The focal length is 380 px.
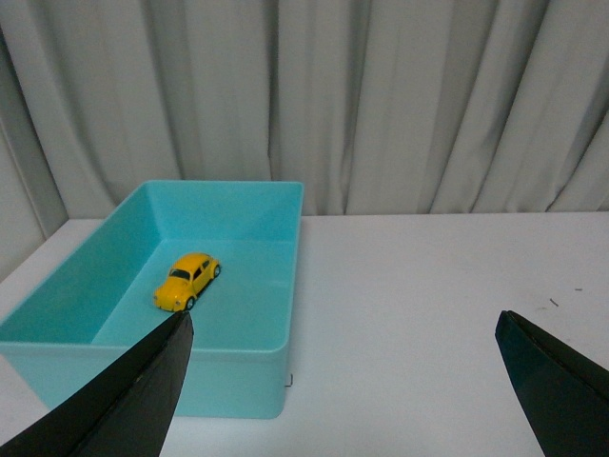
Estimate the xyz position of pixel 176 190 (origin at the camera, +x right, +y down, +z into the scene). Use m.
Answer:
(-0.192, -0.065, 0.571)

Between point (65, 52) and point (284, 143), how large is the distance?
1.063ft

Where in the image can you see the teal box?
(243,382)

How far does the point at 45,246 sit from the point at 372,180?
54.7cm

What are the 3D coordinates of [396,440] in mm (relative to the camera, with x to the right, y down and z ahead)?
(82, 183, 334)

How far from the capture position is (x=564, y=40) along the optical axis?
0.51 m

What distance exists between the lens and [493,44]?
0.51 meters

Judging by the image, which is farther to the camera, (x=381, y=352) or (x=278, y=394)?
(x=381, y=352)

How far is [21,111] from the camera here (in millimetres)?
545

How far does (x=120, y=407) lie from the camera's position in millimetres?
68

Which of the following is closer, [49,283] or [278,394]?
[278,394]

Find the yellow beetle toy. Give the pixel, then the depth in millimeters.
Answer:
[187, 280], 452 millimeters

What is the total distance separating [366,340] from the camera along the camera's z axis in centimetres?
43.4

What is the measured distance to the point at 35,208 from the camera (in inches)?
22.95

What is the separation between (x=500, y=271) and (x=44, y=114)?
70.7cm

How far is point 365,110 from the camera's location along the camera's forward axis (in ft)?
1.82

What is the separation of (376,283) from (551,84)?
0.38m

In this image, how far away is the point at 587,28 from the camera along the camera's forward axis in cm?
50.9

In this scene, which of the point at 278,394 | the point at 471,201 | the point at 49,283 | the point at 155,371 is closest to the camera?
the point at 155,371
